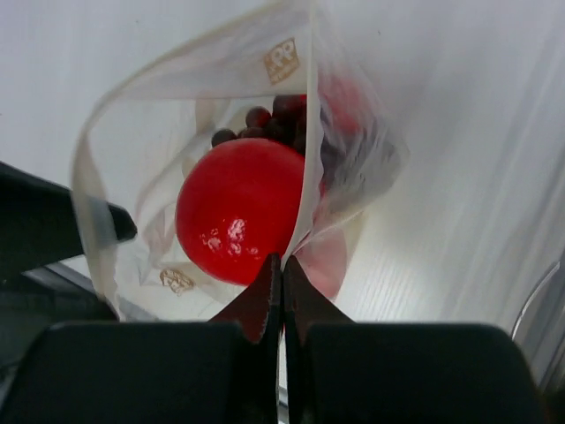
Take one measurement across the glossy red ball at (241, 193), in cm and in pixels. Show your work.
True size ~ 7.6 cm
Edges: (214, 276), (260, 139)
Apparent size = sqrt((260 - 214)**2 + (276 - 139)**2) = 145 px
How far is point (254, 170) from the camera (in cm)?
17.1
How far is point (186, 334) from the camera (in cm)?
3.4
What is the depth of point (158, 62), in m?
0.392
